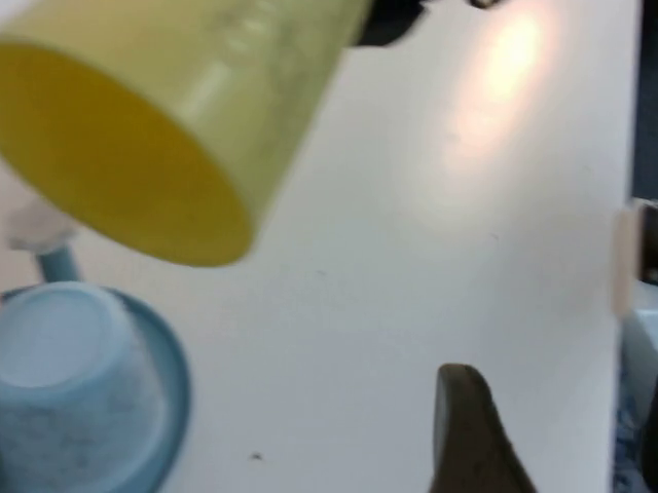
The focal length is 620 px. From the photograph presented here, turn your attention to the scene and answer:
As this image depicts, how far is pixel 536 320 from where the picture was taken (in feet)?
1.545

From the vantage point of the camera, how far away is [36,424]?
0.251 metres

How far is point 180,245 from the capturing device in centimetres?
17.4

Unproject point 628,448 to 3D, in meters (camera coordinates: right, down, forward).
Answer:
(0.198, 0.127, 0.409)

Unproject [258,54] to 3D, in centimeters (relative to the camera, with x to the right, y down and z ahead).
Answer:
(-1.6, -4.7, 14.6)

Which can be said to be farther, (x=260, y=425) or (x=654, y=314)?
(x=654, y=314)

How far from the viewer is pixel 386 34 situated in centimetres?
24.5

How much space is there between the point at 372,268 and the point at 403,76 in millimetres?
287

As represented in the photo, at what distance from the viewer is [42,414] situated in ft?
0.804

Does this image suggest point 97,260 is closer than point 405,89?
Yes

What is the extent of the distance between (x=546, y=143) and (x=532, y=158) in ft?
0.108

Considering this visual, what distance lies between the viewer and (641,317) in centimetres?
46.7

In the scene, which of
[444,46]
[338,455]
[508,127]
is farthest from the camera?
[444,46]

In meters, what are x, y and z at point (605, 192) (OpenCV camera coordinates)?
(0.260, -0.058, 0.580)

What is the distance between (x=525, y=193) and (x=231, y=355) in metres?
0.313

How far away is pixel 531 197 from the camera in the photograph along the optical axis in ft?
1.858

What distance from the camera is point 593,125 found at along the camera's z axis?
0.652m

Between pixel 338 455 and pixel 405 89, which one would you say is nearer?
pixel 338 455

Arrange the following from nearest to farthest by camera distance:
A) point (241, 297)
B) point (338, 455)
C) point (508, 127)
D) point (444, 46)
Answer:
point (338, 455) → point (241, 297) → point (508, 127) → point (444, 46)

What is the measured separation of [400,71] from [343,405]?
0.419 meters

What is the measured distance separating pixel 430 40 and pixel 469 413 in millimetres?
713

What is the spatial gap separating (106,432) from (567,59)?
68.2 centimetres

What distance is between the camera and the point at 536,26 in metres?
0.788
